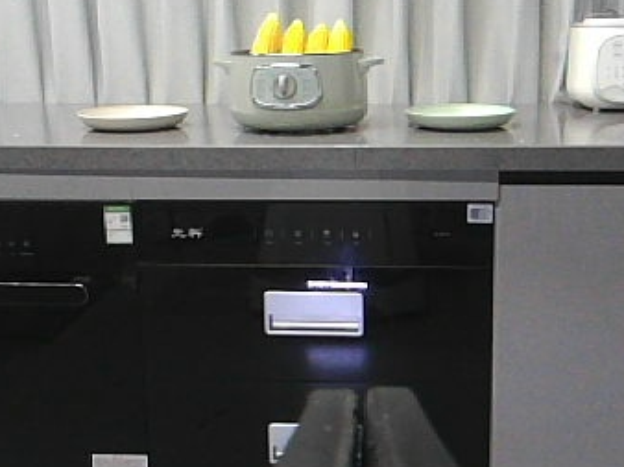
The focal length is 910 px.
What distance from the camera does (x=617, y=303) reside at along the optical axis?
4.676 feet

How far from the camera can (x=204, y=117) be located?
1.807 meters

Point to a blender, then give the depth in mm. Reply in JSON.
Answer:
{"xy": [621, 19], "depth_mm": 1753}

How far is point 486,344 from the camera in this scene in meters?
1.475

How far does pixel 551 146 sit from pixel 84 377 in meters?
0.858

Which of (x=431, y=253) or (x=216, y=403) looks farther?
(x=216, y=403)

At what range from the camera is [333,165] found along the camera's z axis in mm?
1427

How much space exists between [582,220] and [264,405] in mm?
605

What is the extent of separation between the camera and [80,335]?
5.116ft

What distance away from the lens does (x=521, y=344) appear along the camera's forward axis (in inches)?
57.63

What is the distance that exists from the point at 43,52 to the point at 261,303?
0.964 m

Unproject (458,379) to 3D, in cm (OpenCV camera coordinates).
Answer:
(24.3, 24.0, 149.8)

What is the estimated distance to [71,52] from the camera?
2.082 m

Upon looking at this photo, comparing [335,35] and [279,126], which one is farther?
[335,35]

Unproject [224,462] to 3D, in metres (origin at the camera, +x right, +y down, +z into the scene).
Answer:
(-0.148, 0.393, 1.592)

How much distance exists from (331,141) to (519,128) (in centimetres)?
34.8

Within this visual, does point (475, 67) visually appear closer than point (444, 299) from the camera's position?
No

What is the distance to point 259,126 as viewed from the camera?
1.544 m
